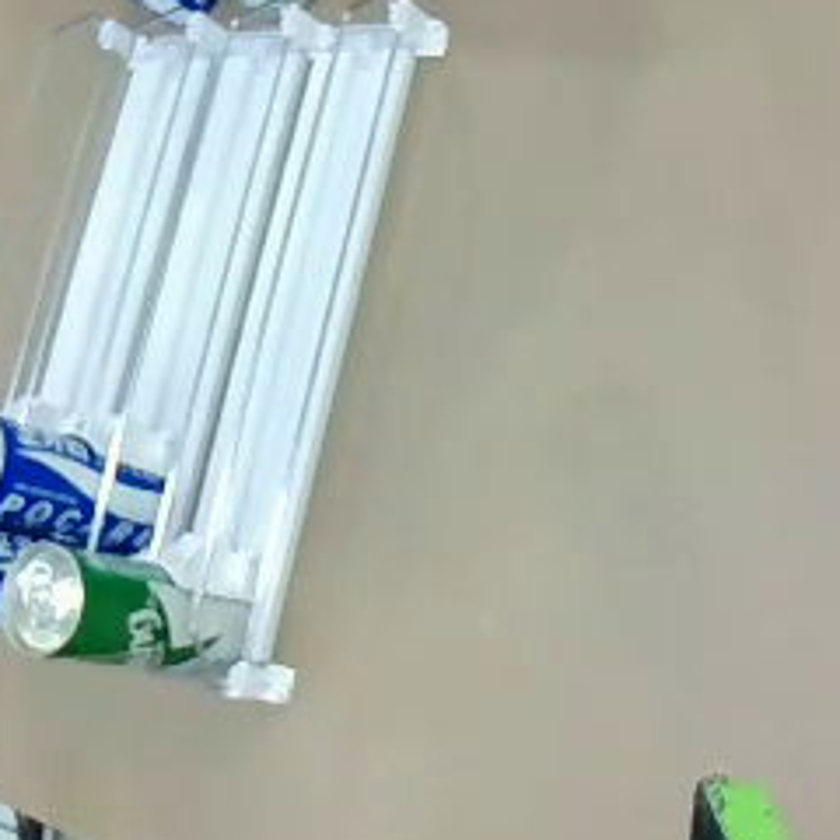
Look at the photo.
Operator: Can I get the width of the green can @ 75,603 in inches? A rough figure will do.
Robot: approx. 2 inches
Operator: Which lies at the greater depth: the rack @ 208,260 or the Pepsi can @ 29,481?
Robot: the rack
